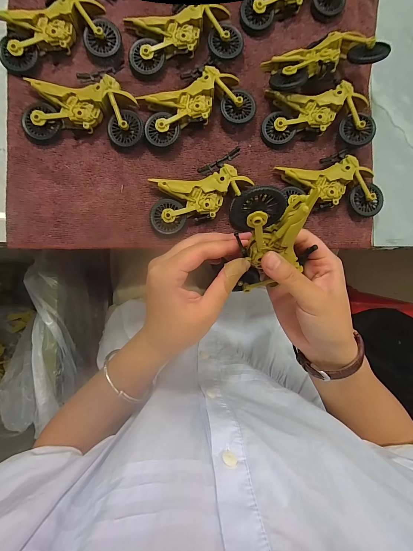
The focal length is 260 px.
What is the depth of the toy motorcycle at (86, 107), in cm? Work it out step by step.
Opposite edges: (26, 112), (137, 106)
True size ≈ 11.0 cm
Size in pixels = √((137 - 26)² + (112 - 106)²) = 111 px
Depth = focal length × true size / size in pixels = 260 × 11.0 / 111 = 25.8 cm
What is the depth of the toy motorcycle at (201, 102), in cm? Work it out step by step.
Opposite edges: (145, 132), (254, 100)
True size ≈ 11.8 cm
Size in pixels = √((254 - 145)² + (132 - 100)²) = 114 px
Depth = focal length × true size / size in pixels = 260 × 11.8 / 114 = 26.9 cm
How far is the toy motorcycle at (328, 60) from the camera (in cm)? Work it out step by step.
Opposite edges: (270, 86), (387, 43)
True size ≈ 12.9 cm
Size in pixels = √((387 - 270)² + (86 - 43)²) = 125 px
Depth = focal length × true size / size in pixels = 260 × 12.9 / 125 = 26.8 cm
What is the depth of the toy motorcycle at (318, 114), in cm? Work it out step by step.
Opposite edges: (262, 124), (375, 126)
True size ≈ 12.1 cm
Size in pixels = √((375 - 262)² + (126 - 124)²) = 113 px
Depth = focal length × true size / size in pixels = 260 × 12.1 / 113 = 27.8 cm
